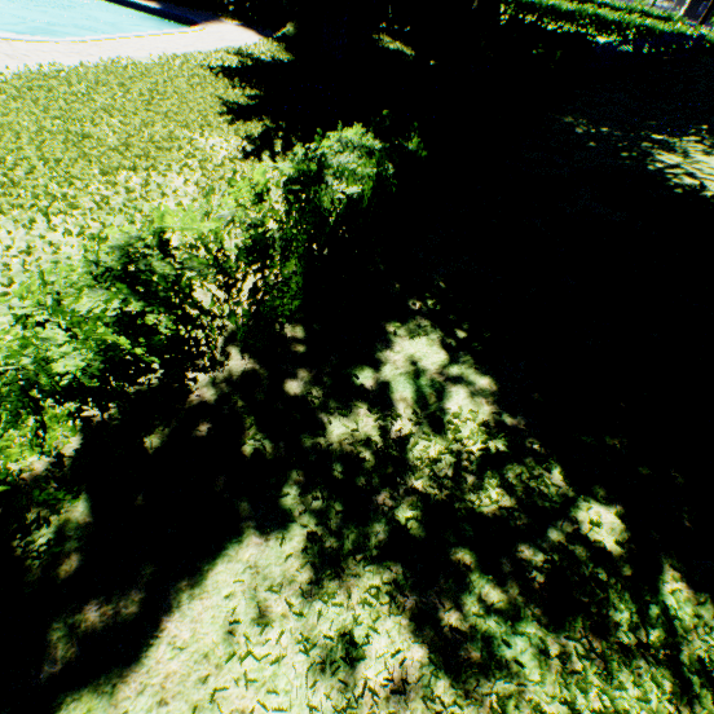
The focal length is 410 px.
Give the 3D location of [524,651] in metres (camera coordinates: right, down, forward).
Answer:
(1.24, 2.20, 3.09)

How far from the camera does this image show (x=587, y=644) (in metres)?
3.21

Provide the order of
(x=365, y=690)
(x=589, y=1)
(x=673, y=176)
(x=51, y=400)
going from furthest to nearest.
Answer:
(x=589, y=1), (x=673, y=176), (x=51, y=400), (x=365, y=690)

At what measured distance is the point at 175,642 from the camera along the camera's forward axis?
3.03 meters

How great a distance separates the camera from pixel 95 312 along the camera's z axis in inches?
122

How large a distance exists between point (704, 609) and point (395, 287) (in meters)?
5.20

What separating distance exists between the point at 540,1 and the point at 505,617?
57832 mm

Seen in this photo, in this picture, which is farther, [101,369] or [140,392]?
[140,392]

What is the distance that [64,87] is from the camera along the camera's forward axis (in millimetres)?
10957

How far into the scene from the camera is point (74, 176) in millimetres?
7778

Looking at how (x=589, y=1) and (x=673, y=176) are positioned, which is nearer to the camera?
(x=673, y=176)

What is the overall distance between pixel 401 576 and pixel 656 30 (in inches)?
2251

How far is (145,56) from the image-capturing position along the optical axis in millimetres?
14342

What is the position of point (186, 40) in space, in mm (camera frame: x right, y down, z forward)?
(-6927, -12796, 16785)

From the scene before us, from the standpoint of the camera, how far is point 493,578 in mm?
3532

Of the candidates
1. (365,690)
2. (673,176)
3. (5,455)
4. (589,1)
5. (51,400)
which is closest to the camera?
(365,690)

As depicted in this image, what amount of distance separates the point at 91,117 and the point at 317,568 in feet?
38.3

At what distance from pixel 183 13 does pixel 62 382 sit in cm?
2573

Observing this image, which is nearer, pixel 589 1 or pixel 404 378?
pixel 404 378

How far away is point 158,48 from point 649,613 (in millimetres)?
20478

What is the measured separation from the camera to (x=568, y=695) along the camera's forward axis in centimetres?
292

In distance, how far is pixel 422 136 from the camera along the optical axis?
25.1 feet

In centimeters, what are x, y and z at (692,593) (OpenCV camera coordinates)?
(284, 201, 359)
